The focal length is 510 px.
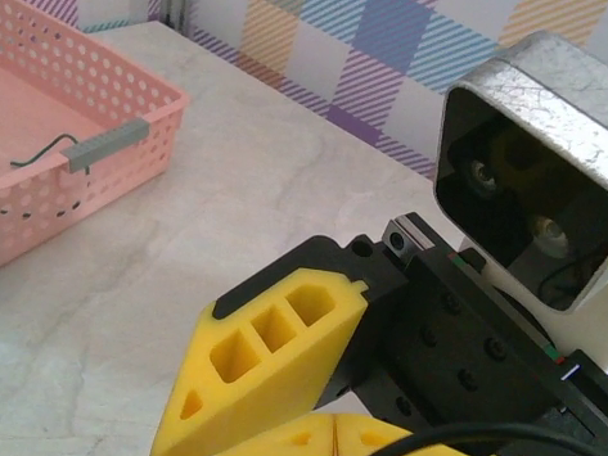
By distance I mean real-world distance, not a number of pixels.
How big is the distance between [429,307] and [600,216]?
0.202 feet

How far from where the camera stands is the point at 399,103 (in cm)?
69.8

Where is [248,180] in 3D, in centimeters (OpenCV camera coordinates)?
(-5.7, -4.9, 53.2)

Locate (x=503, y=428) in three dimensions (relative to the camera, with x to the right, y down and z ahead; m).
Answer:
(0.026, 0.027, 0.064)

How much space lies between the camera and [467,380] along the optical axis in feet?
0.451

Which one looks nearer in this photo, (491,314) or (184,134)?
(491,314)

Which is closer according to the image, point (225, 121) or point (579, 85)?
point (579, 85)

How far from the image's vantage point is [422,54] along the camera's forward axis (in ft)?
2.144

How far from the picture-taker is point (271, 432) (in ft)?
0.267

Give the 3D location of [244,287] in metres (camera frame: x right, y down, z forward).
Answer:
(-0.015, 0.015, 0.131)

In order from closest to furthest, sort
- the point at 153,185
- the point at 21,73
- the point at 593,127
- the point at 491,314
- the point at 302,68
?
the point at 593,127 → the point at 491,314 → the point at 153,185 → the point at 21,73 → the point at 302,68

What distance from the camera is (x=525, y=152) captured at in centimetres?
9.2

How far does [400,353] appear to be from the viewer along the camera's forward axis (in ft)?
0.505

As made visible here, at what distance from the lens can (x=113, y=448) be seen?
0.299 meters

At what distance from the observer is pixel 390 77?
68.9 cm

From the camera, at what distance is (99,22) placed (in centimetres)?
72.2

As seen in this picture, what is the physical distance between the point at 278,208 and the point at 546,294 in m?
0.410

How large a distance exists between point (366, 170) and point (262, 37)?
298 millimetres

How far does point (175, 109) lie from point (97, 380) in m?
0.231

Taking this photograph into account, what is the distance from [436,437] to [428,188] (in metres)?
0.578

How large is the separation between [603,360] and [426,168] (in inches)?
23.88

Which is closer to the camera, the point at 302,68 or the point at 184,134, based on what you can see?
the point at 184,134

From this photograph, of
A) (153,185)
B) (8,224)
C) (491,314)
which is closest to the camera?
(491,314)
